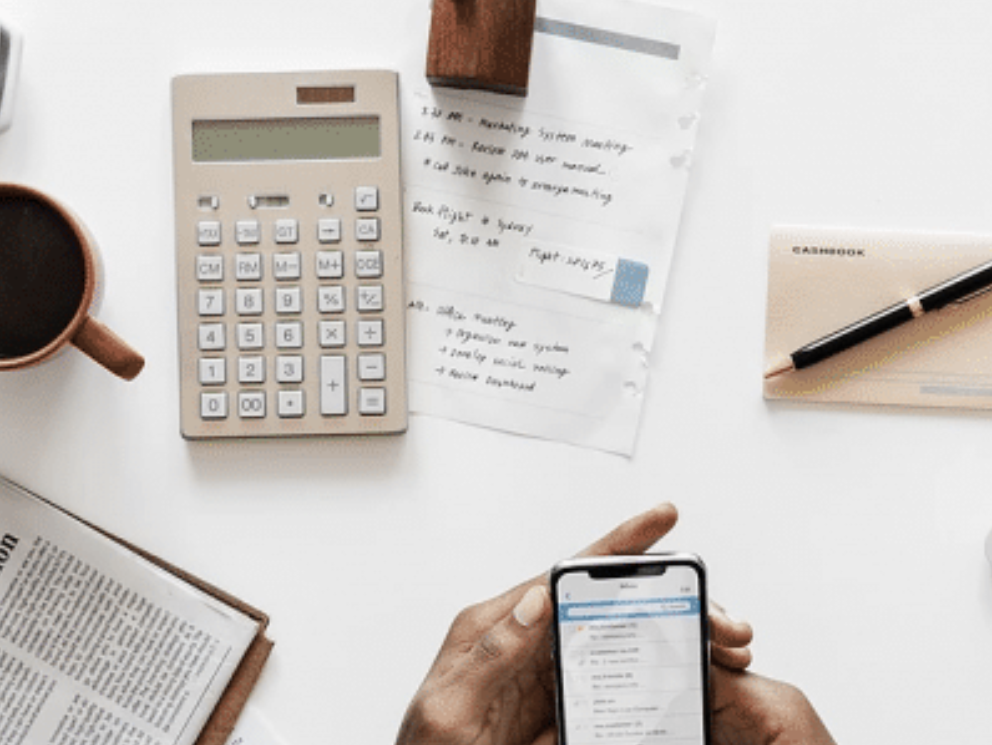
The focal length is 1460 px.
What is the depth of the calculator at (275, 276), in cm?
96.5
